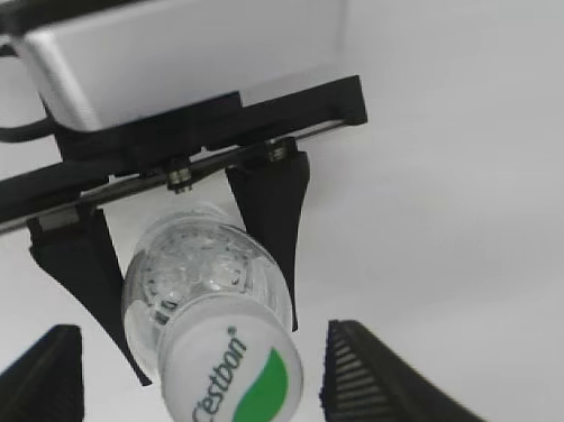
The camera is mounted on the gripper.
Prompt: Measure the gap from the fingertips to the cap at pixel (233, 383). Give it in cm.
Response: 0.7 cm from the fingertips.

